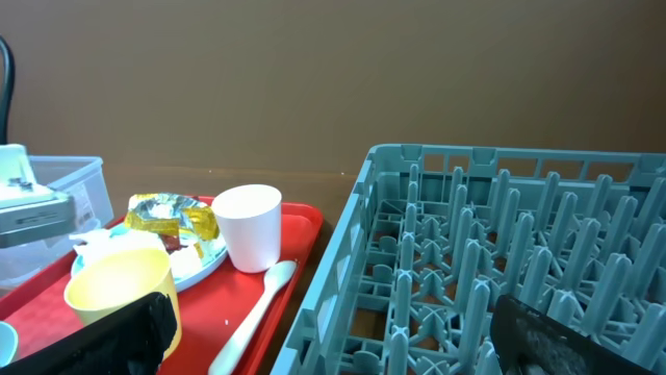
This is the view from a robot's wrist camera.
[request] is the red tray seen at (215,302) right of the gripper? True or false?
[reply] False
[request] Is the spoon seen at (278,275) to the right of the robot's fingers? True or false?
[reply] False
